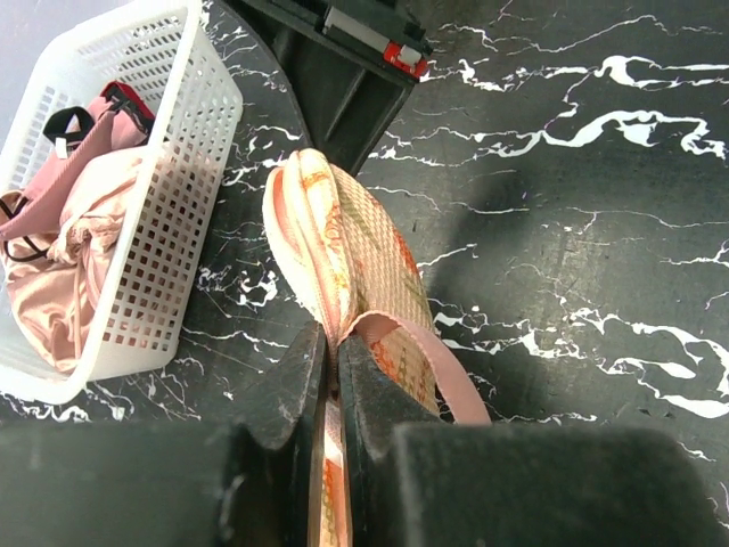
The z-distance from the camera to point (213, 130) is 43.5 centimeters.
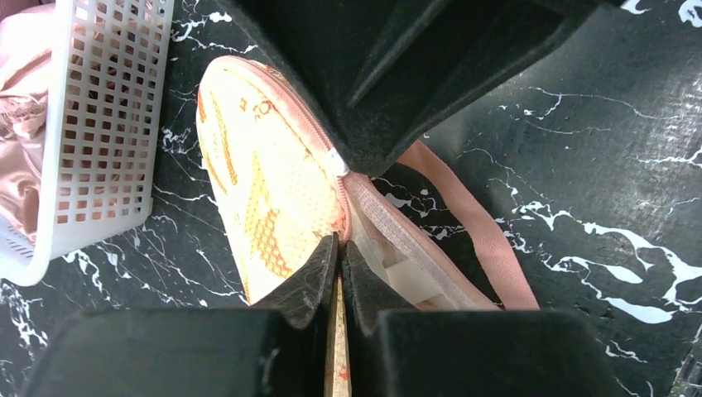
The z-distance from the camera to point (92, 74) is 25.6 centimeters.
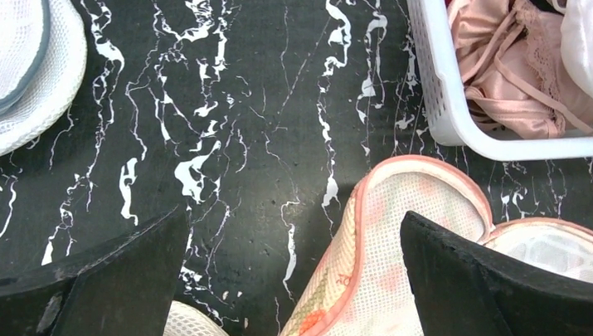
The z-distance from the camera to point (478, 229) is 29.1 centimeters.
